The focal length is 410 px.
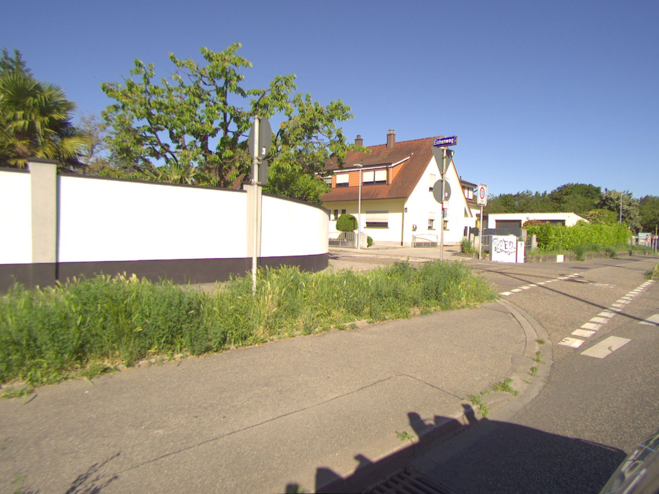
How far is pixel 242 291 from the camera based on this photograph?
561 centimetres

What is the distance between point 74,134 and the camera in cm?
1117

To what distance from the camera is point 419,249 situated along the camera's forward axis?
895 inches

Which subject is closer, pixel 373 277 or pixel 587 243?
pixel 373 277

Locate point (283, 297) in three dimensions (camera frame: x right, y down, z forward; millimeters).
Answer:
(-669, 701, 5959)

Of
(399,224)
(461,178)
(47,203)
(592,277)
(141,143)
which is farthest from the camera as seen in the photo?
(461,178)

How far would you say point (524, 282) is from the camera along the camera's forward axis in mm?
11503

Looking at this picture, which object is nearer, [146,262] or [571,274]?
[146,262]

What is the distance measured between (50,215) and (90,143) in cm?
498

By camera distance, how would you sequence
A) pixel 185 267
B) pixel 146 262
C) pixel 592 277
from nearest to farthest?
1. pixel 146 262
2. pixel 185 267
3. pixel 592 277

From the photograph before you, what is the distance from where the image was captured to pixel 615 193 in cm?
7518

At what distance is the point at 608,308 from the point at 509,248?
11.6 m

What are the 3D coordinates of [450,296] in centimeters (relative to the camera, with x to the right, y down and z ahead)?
(228, 90, 774)

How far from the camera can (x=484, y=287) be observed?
933cm

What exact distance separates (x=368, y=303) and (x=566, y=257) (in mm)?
19014

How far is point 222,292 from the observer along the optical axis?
18.3ft

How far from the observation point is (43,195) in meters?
6.64

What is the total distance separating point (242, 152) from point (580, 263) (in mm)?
16243

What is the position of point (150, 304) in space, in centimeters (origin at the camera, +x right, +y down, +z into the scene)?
(-198, 61, 450)

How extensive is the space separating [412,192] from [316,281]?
21.0m

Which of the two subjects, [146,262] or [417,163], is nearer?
[146,262]

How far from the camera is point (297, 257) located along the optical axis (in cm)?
1041

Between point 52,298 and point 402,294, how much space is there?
5.11 m
